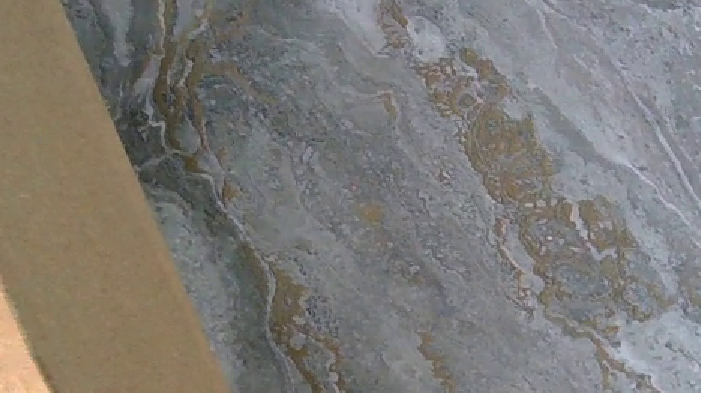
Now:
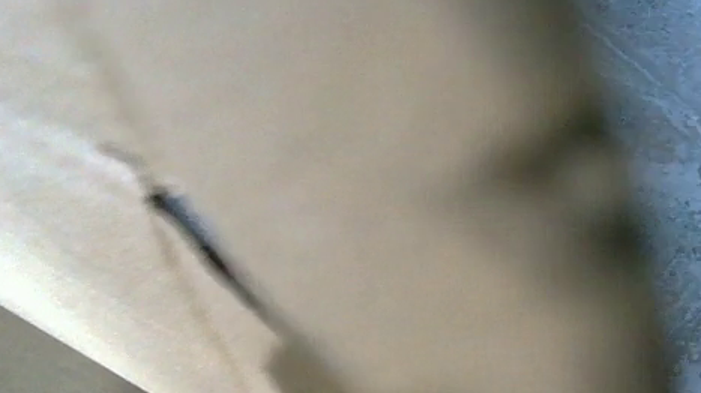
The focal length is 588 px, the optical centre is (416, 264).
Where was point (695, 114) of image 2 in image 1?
out of view
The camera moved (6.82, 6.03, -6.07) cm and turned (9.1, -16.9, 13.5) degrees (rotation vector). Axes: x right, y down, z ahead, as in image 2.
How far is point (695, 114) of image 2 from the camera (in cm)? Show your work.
Same point in image 1: out of view, so can't triangulate
Depth ≈ 23.2 cm
